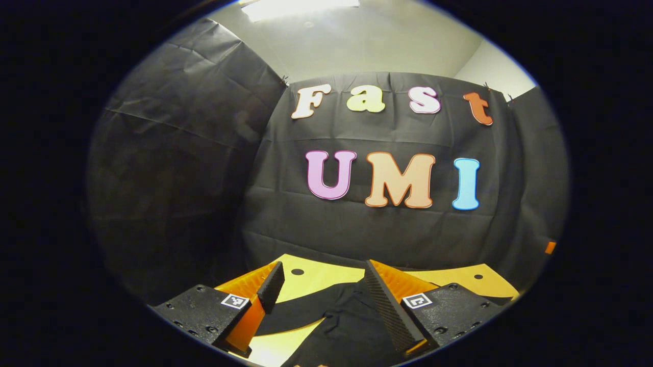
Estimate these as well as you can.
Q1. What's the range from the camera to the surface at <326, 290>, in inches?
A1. 16.7 in.

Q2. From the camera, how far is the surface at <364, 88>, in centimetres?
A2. 80.7 cm.

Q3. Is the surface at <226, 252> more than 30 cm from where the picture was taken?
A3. Yes.

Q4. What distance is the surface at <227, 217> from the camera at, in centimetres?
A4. 78.4 cm.

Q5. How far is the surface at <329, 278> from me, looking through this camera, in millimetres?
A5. 522 mm.

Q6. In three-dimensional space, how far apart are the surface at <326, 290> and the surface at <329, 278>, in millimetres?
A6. 99 mm.

